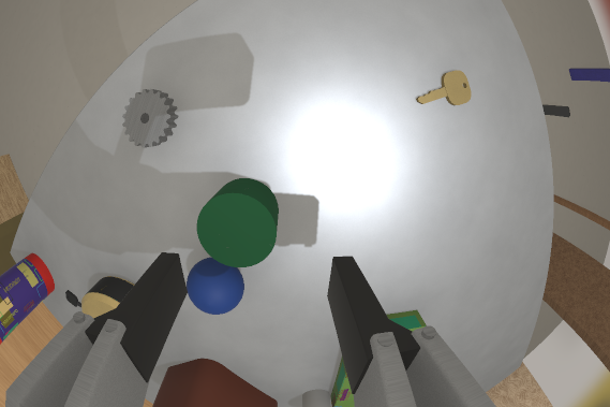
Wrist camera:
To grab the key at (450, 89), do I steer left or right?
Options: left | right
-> right
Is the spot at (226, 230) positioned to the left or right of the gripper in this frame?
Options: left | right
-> left
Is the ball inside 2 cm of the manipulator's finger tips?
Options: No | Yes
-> No
